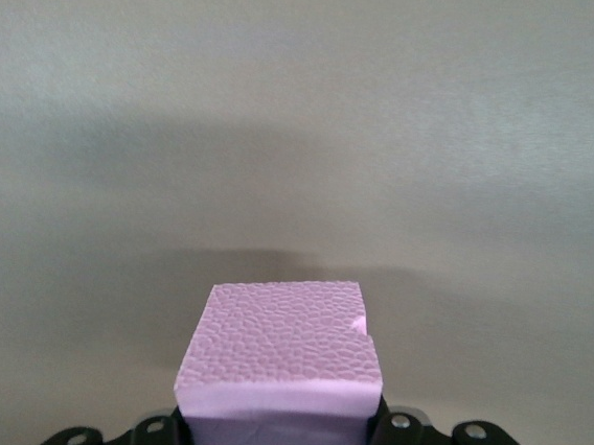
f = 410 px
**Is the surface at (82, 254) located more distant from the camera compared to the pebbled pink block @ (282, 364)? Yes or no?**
Yes.

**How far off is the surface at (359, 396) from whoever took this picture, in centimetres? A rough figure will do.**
11 cm.

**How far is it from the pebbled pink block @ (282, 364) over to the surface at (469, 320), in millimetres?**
145 mm.

